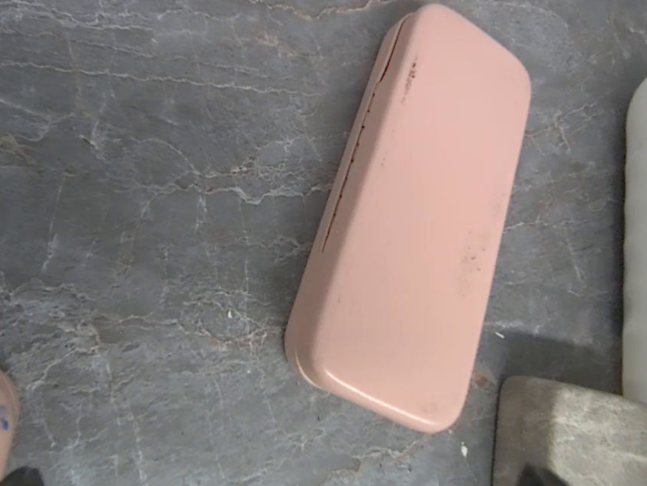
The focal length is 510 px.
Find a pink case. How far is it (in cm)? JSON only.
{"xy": [382, 335], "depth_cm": 18.9}
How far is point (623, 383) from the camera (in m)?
0.266
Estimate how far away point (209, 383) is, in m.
0.191
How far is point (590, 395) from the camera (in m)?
0.220
